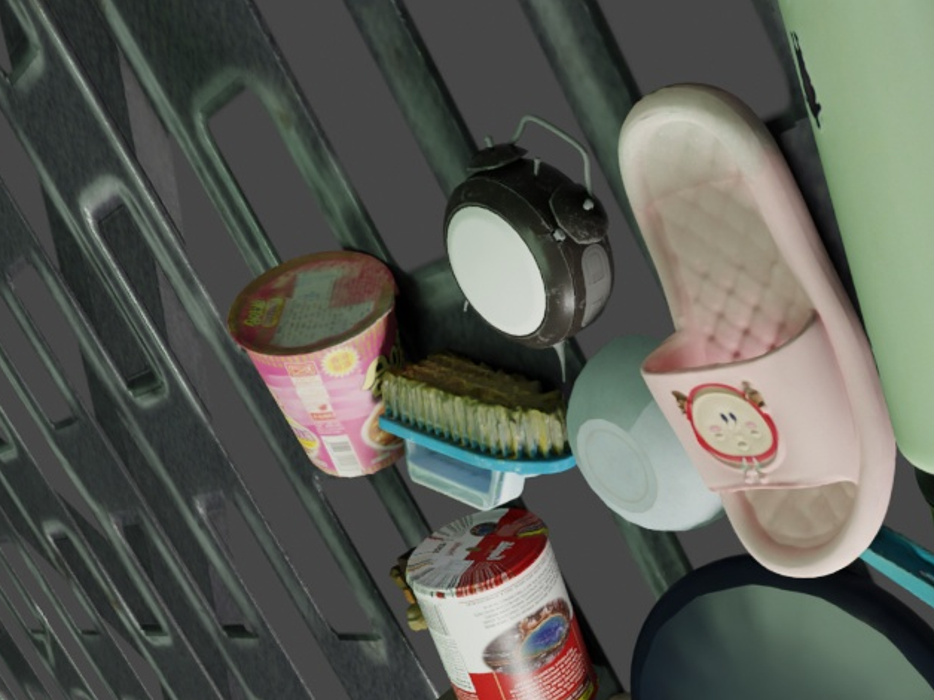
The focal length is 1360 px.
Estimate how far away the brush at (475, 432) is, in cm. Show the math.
Opposite edges: (381, 427), (566, 427)
Real size across the line of sight ≈ 10.2 cm
Size in pixels = 566 - 381 = 185 px
Depth = focal length × real size / size in pixels = 1360 × 10.2 / 185 = 75.0 cm
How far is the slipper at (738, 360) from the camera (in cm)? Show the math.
Opposite edges: (639, 99), (853, 563)
Real size across the line of sight ≈ 21.6 cm
Size in pixels = √((853 - 639)² + (563 - 99)²) = 511 px
Depth = focal length × real size / size in pixels = 1360 × 21.6 / 511 = 57.5 cm
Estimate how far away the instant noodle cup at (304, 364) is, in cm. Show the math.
Opposite edges: (333, 250), (333, 476)
Real size across the line of sight ≈ 13.4 cm
Size in pixels = 476 - 250 = 226 px
Depth = focal length × real size / size in pixels = 1360 × 13.4 / 226 = 80.6 cm
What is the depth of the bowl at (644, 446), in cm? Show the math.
Opposite edges: (609, 342), (691, 530)
Real size across the line of sight ≈ 10.2 cm
Size in pixels = √((691 - 609)² + (530 - 342)²) = 205 px
Depth = focal length × real size / size in pixels = 1360 × 10.2 / 205 = 67.7 cm
